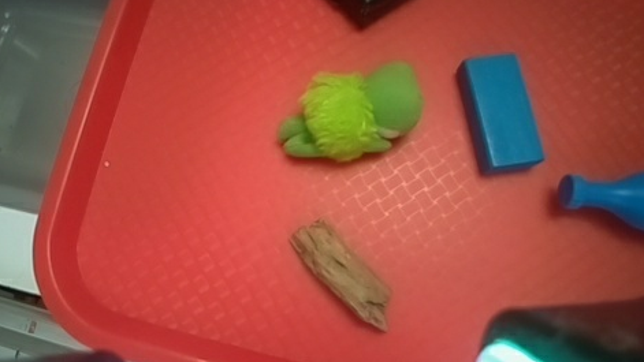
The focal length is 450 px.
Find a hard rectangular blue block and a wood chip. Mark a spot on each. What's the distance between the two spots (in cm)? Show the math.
Hard rectangular blue block: at (502, 124), depth ≈ 22.3 cm
Wood chip: at (317, 243), depth ≈ 22.1 cm
Gap across the image ≈ 11.0 cm
Depth gap = 22.3 - 22.1 = 0.2 cm
Total distance = sqrt(gap across the image^2 + depth gap^2) = sqrt(11.0^2 + 0.2^2) = 11.0 cm
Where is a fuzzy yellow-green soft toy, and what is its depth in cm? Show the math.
Position in the image: (350, 118)
Opposite edges: (282, 124), (422, 103)
Size in pixels = sqrt((422 - 282)^2 + (124 - 103)^2) = 142 px
Actual size ≈ 6.7 cm
Depth = focal length * actual size / size in pixels = 450 * 6.7 / 142 = 21.2 cm
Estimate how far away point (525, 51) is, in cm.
24.6
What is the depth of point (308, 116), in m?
0.213
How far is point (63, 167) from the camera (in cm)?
23.0
